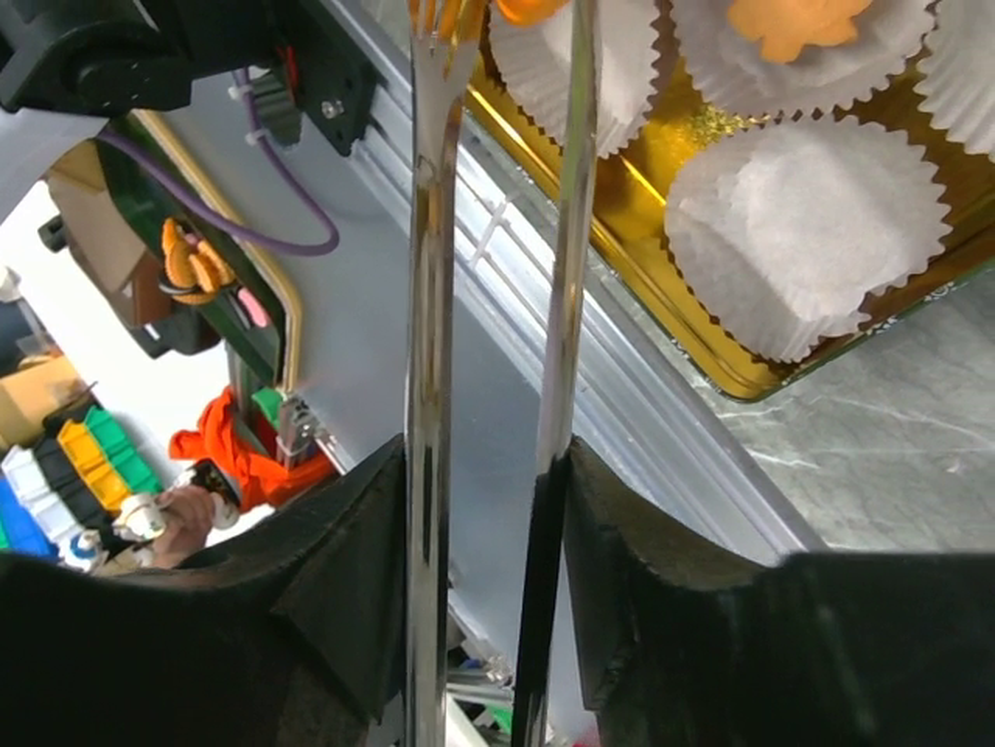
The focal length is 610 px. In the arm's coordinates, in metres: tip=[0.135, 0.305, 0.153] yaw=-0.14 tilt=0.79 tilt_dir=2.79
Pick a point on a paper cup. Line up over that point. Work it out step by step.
Paper cup: at (796, 218)
Spot straight below the gripper: (753, 250)
Error right in the picture ≈ 0.011 m
Error up in the picture ≈ 0.016 m
Picture right, in the arm's axes = (cos(yaw), sin(yaw)) = (cos(-0.14), sin(-0.14)) = (0.990, -0.140)
Picture up, in the arm's axes = (-sin(yaw), cos(yaw)) = (0.140, 0.990)
Move = error right * picture right + error up * picture up = 0.011 * (0.990, -0.140) + 0.016 * (0.140, 0.990) = (0.013, 0.014) m
Target = tip + move = (0.135, 0.305) + (0.013, 0.014) = (0.148, 0.319) m
Distance to move = sqrt(0.013^2 + 0.014^2) = 0.019 m
Already lined up (within 0.02 m)? 0.019 < 0.02, so yes
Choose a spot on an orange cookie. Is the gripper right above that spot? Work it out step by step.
Orange cookie: at (782, 24)
Spot straight below the gripper: (753, 250)
Error right in the picture ≈ -0.004 m
Error up in the picture ≈ 0.073 m
Picture right, in the arm's axes = (cos(yaw), sin(yaw)) = (cos(-0.14), sin(-0.14)) = (0.990, -0.140)
Picture up, in the arm's axes = (-sin(yaw), cos(yaw)) = (0.140, 0.990)
Move = error right * picture right + error up * picture up = -0.004 * (0.990, -0.140) + 0.073 * (0.140, 0.990) = (0.006, 0.073) m
Target = tip + move = (0.135, 0.305) + (0.006, 0.073) = (0.141, 0.378) m
Distance to move = sqrt(0.006^2 + 0.073^2) = 0.073 m
Lined up (within 0.02 m)? 0.073 >= 0.02, so no
